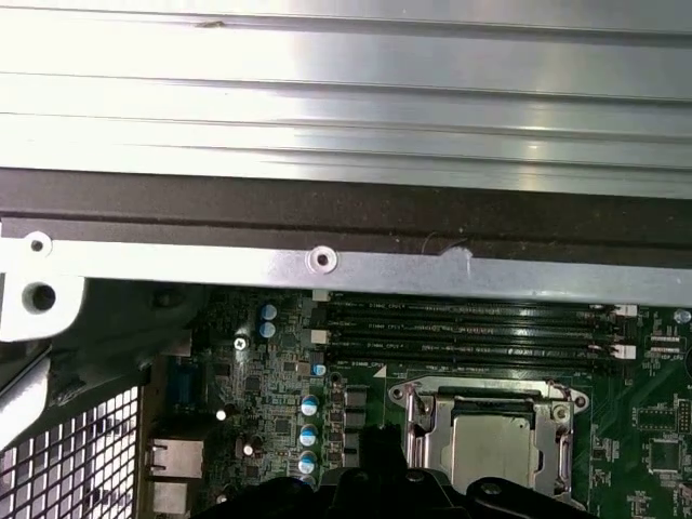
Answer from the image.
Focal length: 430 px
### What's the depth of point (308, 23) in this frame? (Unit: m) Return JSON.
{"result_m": 0.251}

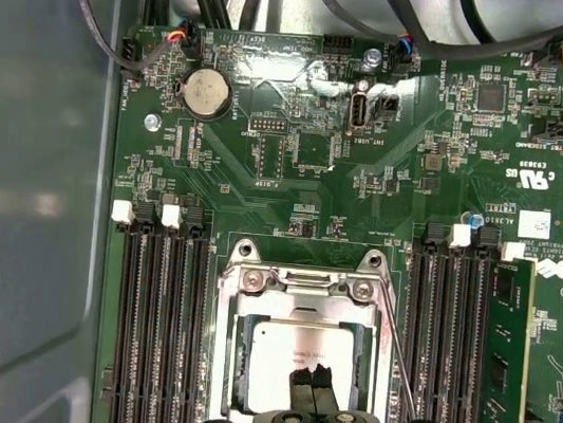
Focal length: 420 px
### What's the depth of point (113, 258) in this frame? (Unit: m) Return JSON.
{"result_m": 0.183}

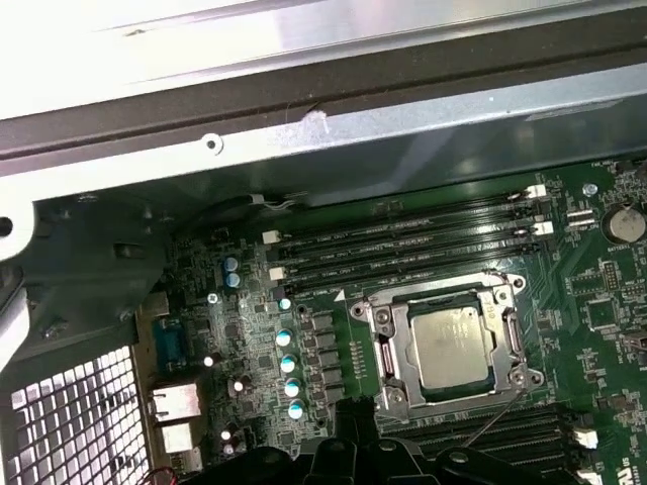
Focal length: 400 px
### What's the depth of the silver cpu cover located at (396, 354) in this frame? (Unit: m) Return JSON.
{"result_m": 0.225}

